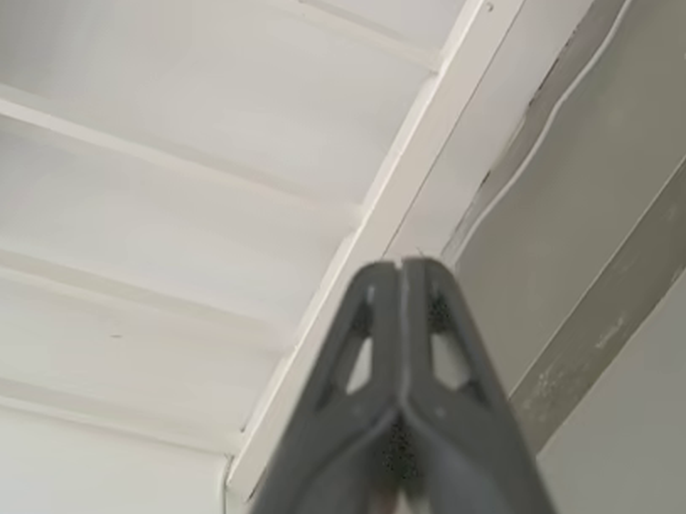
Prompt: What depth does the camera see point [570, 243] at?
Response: About 82.7 cm from the camera.

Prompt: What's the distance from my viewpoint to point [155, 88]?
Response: I'd say 104.8 cm.

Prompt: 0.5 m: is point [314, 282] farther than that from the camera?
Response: yes

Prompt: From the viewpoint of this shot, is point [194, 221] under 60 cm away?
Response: no

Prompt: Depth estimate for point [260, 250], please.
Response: Roughly 117.4 cm.

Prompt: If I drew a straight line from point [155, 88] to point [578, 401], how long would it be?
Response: Approximately 63.5 cm.

